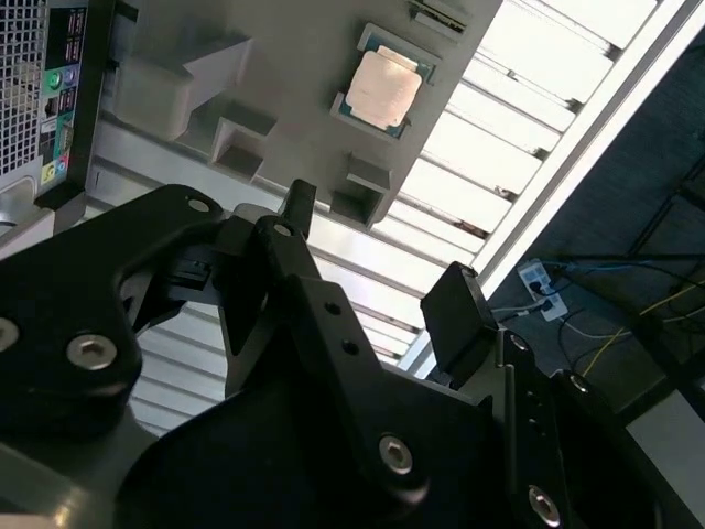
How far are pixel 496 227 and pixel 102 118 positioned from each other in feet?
1.080

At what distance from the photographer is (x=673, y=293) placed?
53.31 inches

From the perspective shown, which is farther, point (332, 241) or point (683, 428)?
point (683, 428)

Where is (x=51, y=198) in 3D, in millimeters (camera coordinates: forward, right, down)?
(320, -223, -47)

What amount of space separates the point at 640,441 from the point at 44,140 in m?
2.036

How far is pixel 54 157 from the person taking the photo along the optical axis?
1.027 ft

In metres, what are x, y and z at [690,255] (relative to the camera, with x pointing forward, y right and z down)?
(1.148, 0.904, -0.019)

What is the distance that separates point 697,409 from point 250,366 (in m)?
1.436

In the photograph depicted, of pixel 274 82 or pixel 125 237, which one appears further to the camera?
pixel 274 82

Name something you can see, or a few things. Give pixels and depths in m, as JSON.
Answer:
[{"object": "cpu", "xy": [382, 90], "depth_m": 0.297}, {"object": "fixture", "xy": [299, 56], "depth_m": 0.301}]

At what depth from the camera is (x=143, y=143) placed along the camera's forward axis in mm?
344

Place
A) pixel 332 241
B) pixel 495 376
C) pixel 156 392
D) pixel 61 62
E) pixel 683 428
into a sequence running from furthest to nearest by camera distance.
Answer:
pixel 683 428
pixel 156 392
pixel 332 241
pixel 61 62
pixel 495 376

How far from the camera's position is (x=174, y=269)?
0.098 metres

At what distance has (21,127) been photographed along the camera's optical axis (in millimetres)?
267

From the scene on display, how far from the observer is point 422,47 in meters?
0.293

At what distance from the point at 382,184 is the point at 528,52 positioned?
0.446 feet

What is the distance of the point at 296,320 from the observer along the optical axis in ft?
0.273

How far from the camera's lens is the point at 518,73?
308mm
